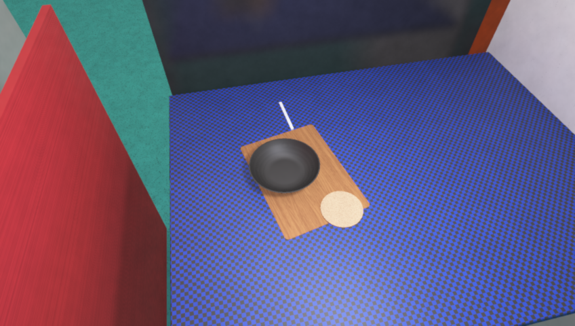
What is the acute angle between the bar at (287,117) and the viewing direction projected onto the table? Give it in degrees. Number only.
17

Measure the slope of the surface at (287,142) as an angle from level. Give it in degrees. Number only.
50

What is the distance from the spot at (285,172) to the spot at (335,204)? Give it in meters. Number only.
0.160

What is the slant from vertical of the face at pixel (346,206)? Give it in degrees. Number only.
90

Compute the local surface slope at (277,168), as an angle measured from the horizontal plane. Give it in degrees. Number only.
0

